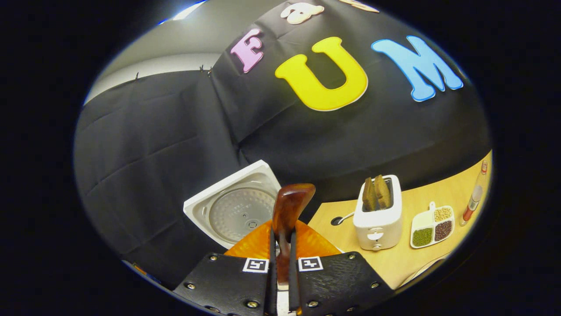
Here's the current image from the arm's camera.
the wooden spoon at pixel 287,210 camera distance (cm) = 9.6
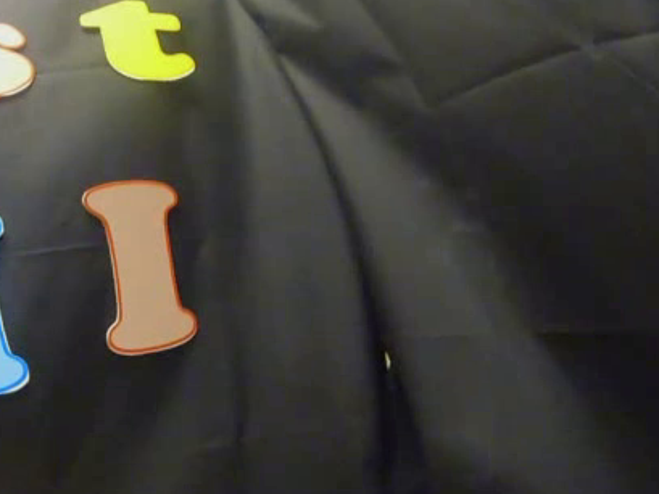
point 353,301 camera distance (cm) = 81.7
